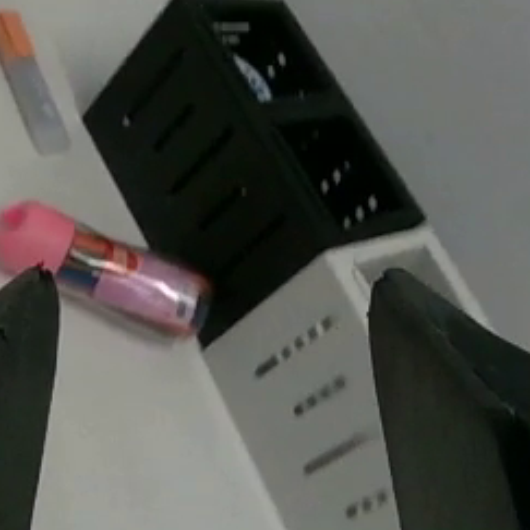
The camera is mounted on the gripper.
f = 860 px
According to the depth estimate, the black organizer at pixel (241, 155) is 51cm from the camera.
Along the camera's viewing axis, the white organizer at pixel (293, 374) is 50cm out.
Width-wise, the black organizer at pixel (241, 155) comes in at 16cm.
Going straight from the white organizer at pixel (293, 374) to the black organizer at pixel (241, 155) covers 13cm.
